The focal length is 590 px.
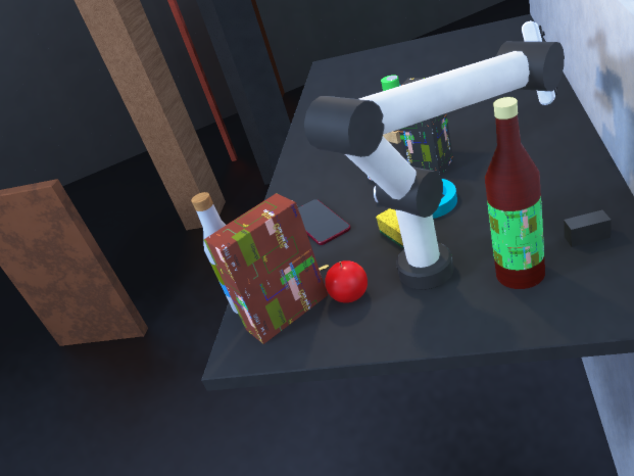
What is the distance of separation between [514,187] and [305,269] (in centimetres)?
35.7

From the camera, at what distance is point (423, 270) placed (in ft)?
3.144

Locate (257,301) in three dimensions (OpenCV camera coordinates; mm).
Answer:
(-94, 101, 933)

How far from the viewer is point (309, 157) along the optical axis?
147.3 centimetres

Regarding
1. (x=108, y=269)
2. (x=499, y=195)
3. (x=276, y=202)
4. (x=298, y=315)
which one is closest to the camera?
(x=499, y=195)

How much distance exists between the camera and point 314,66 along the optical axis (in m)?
2.017

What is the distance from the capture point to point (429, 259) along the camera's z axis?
95.7 centimetres

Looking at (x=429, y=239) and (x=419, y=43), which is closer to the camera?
(x=429, y=239)

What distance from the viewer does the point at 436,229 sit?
109.6 cm

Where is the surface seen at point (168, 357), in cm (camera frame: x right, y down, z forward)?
(-60.3, 48.5, 240.6)

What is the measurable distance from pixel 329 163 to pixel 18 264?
158.0 centimetres

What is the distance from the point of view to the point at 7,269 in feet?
7.888

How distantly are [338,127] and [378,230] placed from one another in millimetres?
441

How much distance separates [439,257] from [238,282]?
0.334 meters

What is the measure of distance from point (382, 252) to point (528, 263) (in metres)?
0.283

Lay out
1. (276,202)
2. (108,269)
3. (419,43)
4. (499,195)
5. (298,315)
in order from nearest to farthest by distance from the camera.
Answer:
(499,195) → (276,202) → (298,315) → (419,43) → (108,269)

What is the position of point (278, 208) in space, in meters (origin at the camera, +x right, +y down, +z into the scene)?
(-0.060, -0.045, 0.914)

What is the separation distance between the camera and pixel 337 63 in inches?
78.01

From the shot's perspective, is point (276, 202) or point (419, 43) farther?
point (419, 43)

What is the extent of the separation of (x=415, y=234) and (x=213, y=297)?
1849 mm

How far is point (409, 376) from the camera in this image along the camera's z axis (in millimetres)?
1989

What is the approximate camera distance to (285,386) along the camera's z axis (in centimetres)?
210.5
